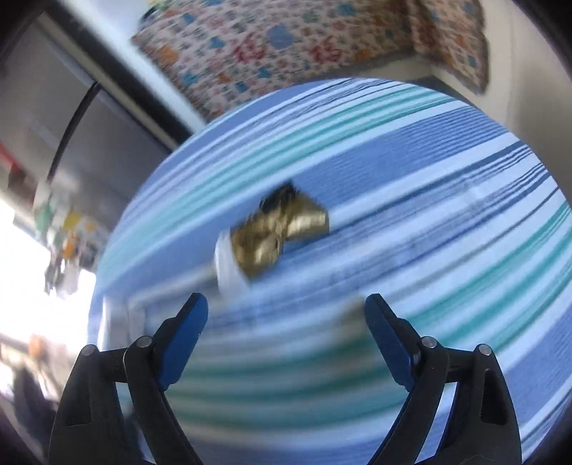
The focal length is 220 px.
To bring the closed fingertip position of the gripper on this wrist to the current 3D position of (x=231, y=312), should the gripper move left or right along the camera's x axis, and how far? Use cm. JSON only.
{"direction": "left", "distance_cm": 3.7}

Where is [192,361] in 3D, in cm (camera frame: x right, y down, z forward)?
(-6.8, 9.3, 13.8)

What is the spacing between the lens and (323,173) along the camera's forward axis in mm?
164

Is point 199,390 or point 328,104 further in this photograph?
point 328,104

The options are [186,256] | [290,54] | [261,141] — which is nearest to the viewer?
[186,256]

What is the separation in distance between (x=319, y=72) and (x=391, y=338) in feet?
2.841

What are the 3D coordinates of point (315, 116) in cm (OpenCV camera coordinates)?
(3.3, -12.6, 20.3)

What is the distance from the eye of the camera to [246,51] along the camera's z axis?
21.44 inches

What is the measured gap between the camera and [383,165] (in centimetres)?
14.2

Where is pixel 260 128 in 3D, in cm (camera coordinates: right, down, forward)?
(-2.7, -13.0, 23.8)

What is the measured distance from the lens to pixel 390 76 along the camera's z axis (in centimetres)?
64.0

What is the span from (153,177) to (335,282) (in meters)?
0.368

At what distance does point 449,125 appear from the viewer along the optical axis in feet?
0.423

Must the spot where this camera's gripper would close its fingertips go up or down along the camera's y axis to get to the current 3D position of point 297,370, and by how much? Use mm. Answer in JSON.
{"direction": "down", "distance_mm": 37}

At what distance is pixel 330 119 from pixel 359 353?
0.198 metres

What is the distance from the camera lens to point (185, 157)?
30.3 cm

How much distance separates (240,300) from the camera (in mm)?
144

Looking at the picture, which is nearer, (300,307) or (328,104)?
(300,307)

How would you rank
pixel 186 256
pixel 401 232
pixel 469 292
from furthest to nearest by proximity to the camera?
pixel 186 256 → pixel 401 232 → pixel 469 292

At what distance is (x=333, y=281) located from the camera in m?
0.123

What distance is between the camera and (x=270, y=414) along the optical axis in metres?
0.099

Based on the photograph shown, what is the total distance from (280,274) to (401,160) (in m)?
0.118

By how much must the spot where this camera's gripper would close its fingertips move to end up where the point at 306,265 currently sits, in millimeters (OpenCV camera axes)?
(13, -20, 6)

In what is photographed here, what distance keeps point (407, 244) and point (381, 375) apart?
0.240ft

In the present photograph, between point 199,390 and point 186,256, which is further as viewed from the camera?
point 186,256

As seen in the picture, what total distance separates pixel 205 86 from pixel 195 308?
2.753ft

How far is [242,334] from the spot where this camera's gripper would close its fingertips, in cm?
3.8
